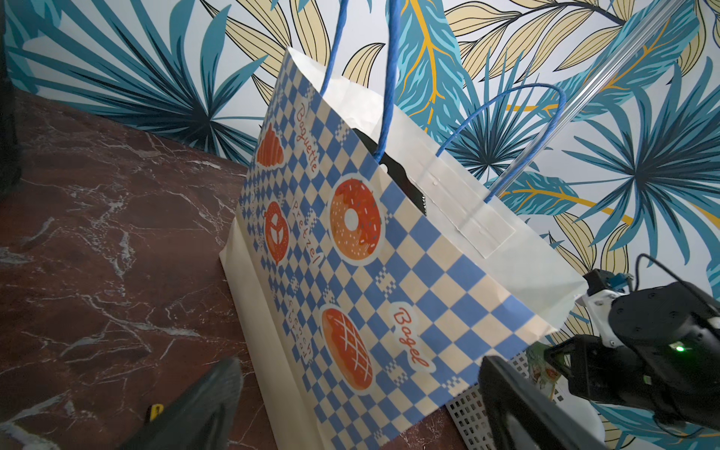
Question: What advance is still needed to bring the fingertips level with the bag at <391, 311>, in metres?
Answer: 0.038 m

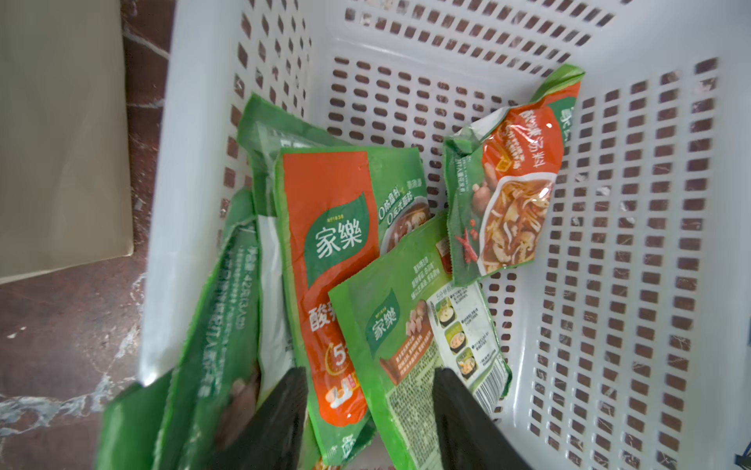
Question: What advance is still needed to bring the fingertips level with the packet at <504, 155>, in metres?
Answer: 0.134 m

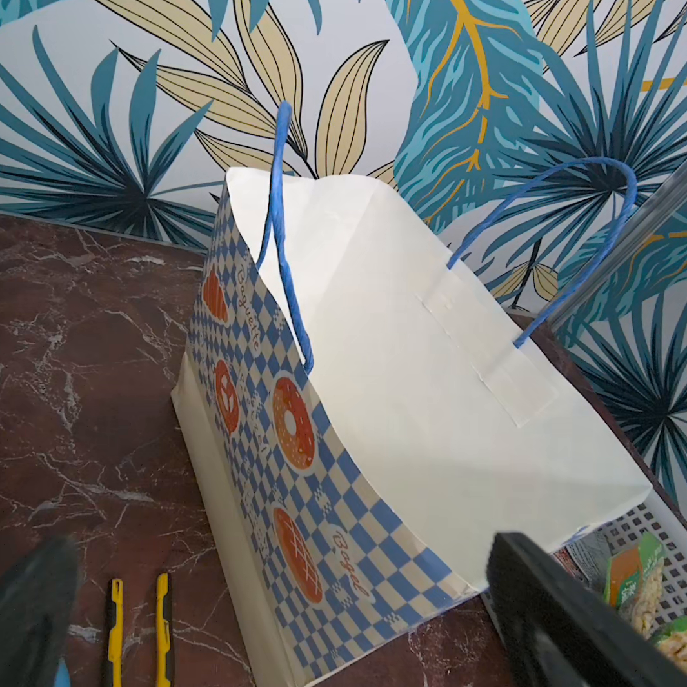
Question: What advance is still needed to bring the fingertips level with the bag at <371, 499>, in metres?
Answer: 0.068 m

